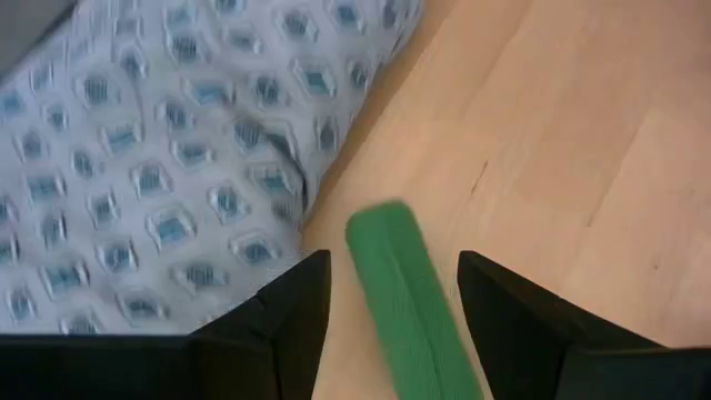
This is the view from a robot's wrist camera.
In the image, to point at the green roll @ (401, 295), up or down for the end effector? Down
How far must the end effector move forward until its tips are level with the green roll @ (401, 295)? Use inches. 1.6 in
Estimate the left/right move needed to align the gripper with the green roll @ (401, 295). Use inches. Right: 0.4 in
